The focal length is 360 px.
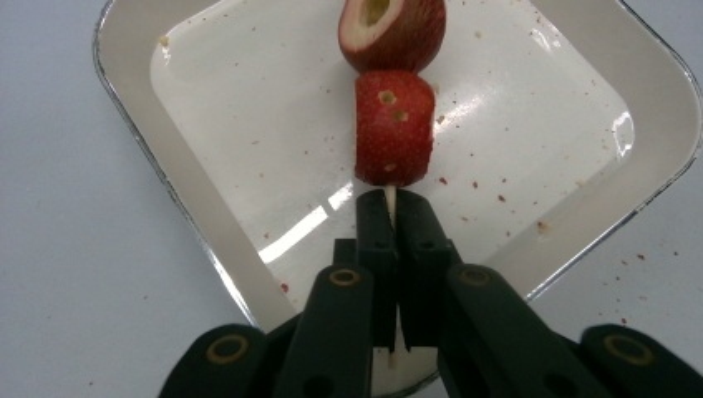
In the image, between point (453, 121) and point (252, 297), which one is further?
point (453, 121)

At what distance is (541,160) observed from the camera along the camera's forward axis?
0.12 m

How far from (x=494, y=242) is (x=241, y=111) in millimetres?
94

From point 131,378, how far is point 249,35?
0.12 metres

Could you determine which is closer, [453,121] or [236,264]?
[236,264]

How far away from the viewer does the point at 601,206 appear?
11.3cm

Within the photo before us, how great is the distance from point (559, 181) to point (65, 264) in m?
0.16

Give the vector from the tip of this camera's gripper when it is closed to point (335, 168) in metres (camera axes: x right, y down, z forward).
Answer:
(-0.015, -0.018, 0.004)

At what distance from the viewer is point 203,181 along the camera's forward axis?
0.11 m

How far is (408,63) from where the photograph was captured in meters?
0.09

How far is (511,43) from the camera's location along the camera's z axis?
0.13 m

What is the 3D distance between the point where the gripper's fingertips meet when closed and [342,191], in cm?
1.6

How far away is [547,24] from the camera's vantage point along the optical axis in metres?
0.13

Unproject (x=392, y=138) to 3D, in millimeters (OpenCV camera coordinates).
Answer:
(9, -14, 84)

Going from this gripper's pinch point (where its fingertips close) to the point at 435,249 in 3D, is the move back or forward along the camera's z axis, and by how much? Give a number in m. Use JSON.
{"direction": "back", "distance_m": 0.038}

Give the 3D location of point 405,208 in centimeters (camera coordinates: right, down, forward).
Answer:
(1.4, 0.2, 9.2)

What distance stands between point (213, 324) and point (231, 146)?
0.185ft

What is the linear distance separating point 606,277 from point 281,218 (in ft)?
0.35

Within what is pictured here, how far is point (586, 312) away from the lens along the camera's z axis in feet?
0.37

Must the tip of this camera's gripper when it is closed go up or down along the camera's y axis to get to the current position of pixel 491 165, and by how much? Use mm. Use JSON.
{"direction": "up", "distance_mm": 19}

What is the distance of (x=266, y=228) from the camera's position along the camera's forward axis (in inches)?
4.46

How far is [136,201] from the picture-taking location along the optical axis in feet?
0.38

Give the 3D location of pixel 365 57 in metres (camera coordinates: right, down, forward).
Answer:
(0.003, -0.036, 0.091)

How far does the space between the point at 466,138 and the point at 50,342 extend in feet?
0.47

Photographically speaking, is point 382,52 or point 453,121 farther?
point 453,121
